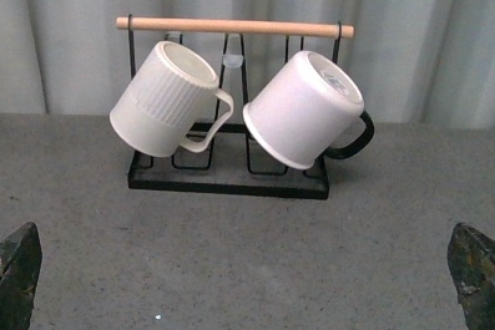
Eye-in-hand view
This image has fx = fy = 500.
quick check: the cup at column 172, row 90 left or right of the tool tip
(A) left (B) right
A

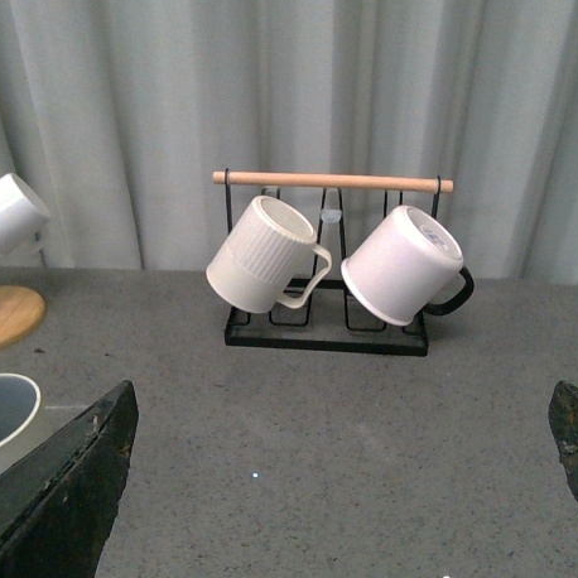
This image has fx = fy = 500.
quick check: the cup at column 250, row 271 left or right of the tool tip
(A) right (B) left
B

